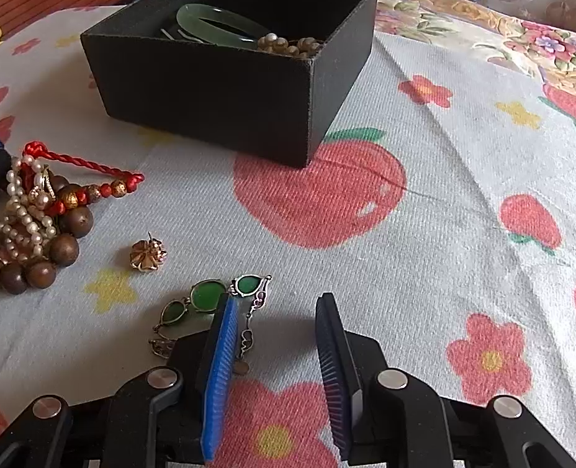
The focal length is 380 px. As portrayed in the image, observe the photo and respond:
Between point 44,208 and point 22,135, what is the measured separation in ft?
0.358

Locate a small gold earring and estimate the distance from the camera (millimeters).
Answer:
[148, 255], 142 millimeters

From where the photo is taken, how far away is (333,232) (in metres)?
0.153

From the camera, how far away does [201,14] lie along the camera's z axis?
0.761 feet

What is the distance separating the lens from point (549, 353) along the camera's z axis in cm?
11.8

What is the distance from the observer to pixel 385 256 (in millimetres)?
146

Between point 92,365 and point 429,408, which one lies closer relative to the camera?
point 429,408

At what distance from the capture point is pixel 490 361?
0.390ft

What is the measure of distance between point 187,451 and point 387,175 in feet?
0.473

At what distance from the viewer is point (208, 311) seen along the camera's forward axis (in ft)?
0.428

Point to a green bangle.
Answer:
(216, 21)

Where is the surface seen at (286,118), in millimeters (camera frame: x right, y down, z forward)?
(0, -48, 153)

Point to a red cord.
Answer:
(84, 162)

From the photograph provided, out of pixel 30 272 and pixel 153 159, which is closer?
pixel 30 272

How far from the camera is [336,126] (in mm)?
194

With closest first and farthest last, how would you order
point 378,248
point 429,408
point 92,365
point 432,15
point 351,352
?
point 429,408 → point 351,352 → point 92,365 → point 378,248 → point 432,15

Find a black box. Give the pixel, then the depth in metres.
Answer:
(216, 92), 0.155 metres

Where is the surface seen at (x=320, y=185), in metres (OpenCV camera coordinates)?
(0.014, -0.022, 0.169)

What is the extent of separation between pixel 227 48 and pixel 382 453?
141 millimetres

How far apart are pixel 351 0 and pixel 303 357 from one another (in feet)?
0.677

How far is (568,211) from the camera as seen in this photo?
0.522 feet
